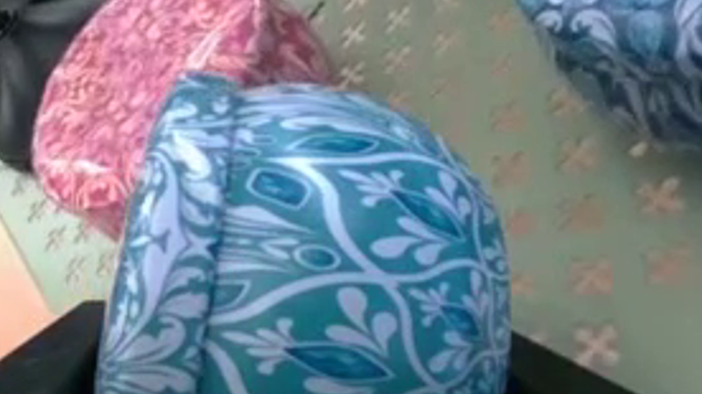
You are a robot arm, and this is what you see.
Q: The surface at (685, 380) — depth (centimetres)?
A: 12.1
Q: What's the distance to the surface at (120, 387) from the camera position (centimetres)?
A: 6.7
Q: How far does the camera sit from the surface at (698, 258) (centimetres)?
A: 12.8
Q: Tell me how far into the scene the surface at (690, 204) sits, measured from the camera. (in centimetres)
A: 13.3
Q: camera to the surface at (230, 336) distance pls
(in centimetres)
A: 7.2
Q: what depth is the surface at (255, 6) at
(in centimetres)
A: 15.0
